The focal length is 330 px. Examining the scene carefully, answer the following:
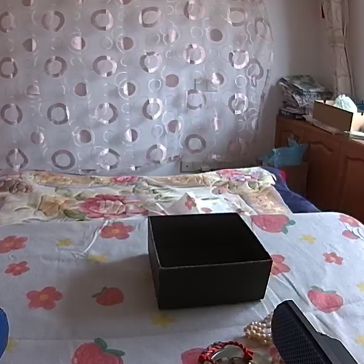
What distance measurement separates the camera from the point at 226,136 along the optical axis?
7.750 feet

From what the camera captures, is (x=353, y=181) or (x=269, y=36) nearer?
(x=353, y=181)

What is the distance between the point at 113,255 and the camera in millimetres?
439

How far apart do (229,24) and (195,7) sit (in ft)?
0.882

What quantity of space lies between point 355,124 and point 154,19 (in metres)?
1.434

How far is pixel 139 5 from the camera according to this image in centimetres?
194.8

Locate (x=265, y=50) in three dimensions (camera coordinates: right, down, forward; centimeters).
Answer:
(64.0, -97.8, 223.3)

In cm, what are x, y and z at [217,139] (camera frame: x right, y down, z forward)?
(25.9, -31.1, 235.9)

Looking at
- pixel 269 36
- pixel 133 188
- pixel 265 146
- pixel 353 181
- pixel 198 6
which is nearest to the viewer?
pixel 133 188

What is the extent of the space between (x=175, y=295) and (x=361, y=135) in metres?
1.803

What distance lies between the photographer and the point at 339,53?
2.007 meters

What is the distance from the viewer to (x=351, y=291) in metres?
0.377

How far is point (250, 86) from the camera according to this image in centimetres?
229.0

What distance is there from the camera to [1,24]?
1739mm

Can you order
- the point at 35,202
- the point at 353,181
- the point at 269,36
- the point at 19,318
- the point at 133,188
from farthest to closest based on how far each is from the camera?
the point at 269,36
the point at 353,181
the point at 133,188
the point at 35,202
the point at 19,318

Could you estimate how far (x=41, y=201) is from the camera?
3.930ft

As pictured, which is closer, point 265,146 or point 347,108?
point 347,108

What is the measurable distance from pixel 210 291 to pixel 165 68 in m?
2.005

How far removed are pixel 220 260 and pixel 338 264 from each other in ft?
0.603

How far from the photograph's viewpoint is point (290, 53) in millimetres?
2308

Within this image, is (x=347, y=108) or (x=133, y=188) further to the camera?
(x=347, y=108)

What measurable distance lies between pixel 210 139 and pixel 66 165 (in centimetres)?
103.7

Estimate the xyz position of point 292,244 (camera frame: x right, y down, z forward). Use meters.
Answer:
(0.178, 0.095, 0.491)
